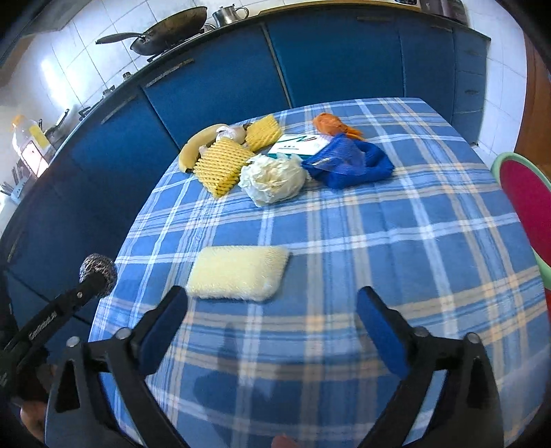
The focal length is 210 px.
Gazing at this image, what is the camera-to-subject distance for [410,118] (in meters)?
0.263

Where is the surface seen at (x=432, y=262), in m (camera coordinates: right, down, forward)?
(0.129, 0.028, 0.135)

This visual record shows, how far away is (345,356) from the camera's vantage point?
0.120 meters

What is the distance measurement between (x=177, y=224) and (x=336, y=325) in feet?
0.754

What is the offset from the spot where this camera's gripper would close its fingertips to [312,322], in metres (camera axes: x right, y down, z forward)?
(0.027, 0.033, 0.014)

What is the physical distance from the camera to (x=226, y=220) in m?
0.237

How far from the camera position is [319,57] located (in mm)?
463

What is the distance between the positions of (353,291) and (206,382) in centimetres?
13.9

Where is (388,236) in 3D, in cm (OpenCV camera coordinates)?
(9.9, 0.8, 16.4)

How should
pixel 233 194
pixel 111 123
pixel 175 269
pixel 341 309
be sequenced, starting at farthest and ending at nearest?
pixel 111 123 → pixel 233 194 → pixel 175 269 → pixel 341 309

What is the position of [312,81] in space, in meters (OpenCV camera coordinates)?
(0.117, -0.443, 0.522)

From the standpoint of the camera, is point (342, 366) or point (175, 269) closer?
point (342, 366)

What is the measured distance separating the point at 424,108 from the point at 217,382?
19.72 inches

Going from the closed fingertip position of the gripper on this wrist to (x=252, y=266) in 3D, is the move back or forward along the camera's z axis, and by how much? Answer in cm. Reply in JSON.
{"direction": "forward", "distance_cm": 3.4}

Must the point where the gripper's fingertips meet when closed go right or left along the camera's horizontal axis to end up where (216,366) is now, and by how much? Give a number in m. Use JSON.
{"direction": "left", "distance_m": 0.047}

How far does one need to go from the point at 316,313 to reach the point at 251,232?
0.348 ft

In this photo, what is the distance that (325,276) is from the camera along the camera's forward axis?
0.533 ft

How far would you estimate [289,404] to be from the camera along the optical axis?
108mm

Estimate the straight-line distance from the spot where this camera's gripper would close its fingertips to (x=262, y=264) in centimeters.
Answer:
3.6

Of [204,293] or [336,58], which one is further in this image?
[336,58]

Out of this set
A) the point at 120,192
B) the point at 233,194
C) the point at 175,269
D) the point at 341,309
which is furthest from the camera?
the point at 120,192

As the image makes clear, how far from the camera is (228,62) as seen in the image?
0.436 m

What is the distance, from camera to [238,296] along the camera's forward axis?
16.0 centimetres

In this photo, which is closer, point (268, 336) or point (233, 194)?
point (268, 336)

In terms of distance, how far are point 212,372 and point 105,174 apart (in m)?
0.762

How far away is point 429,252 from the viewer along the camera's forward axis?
141 mm

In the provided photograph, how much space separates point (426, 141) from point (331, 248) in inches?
8.43
